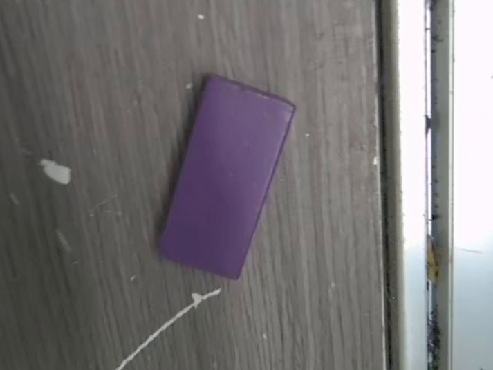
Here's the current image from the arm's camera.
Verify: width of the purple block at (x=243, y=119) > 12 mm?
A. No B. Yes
B
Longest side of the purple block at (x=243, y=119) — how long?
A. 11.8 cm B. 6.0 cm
B
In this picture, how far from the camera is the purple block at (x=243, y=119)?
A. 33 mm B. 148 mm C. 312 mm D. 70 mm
B
